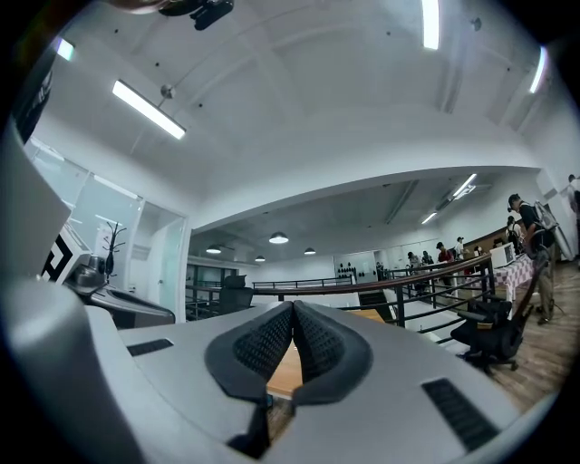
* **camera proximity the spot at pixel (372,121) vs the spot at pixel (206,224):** the spot at pixel (372,121)
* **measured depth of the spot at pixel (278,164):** 228 cm
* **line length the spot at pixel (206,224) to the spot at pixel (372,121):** 374 cm
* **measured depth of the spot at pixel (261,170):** 242 cm
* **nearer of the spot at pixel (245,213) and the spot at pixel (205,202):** the spot at pixel (245,213)
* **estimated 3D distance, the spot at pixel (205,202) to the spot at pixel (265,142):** 196 cm
